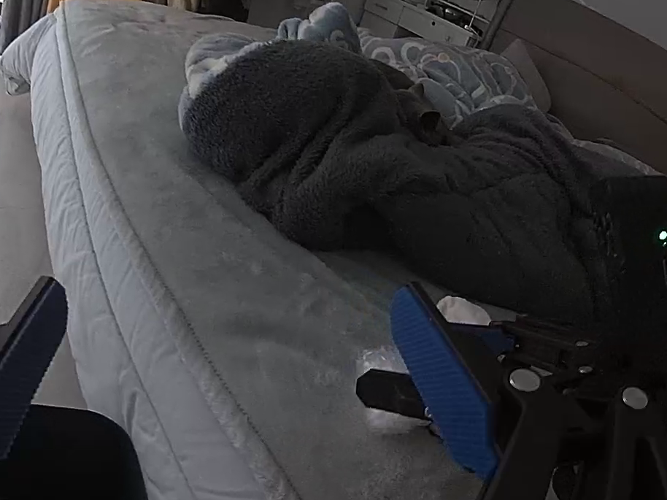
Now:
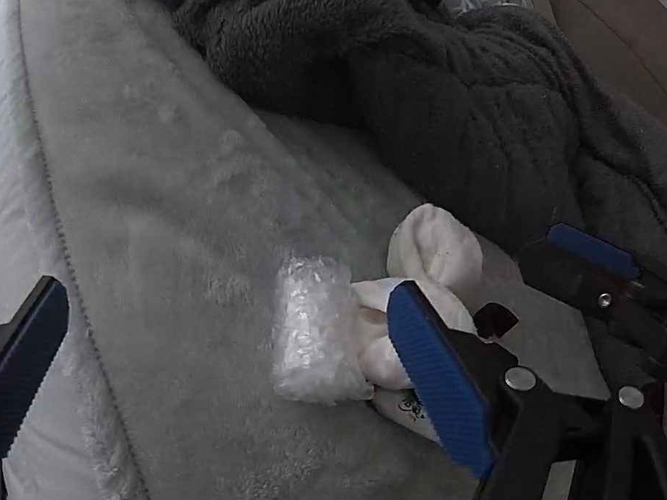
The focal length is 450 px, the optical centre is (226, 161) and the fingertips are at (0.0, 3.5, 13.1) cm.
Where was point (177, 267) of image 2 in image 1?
[293, 370]
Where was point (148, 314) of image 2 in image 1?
[282, 401]
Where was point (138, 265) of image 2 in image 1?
[268, 373]
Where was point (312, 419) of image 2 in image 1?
[396, 445]
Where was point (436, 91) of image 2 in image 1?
[443, 211]
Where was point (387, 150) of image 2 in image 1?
[413, 261]
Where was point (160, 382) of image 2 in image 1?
[299, 439]
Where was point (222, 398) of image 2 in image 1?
[338, 441]
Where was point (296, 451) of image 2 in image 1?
[390, 465]
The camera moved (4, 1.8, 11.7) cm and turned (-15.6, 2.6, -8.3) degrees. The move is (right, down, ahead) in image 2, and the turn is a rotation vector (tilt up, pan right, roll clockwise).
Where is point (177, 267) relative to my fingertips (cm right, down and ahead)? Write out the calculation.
Same point in image 1: (293, 370)
Lens distortion: too large to triangulate
Depth ≈ 20.4 cm
Right of the camera = (x − centre x) × depth ÷ focal length = (177 − 226) × 20.4 ÷ 450 = -2.2 cm
Down from the camera = (y − centre y) × depth ÷ focal length = (267 − 161) × 20.4 ÷ 450 = 4.8 cm
Offset = (right, down, depth) − fingertips = (-2.2, 4.8, 20.4) − (0.0, 3.5, 13.1) = (-2.2, 1.3, 7.3) cm
Would the fingertips close on that exact spot? no
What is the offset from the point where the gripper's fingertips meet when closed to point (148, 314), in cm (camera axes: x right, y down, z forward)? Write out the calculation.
Same point in image 1: (282, 401)
Lens distortion: too large to triangulate
Depth ≈ 18.5 cm
Right of the camera ≈ -3.4 cm
Down from the camera ≈ 6.6 cm
Offset = (right, down, depth) − fingertips = (-3.4, 6.6, 18.5) − (0.0, 3.5, 13.1) = (-3.4, 3.1, 5.4) cm
Would the fingertips close on that exact spot? no
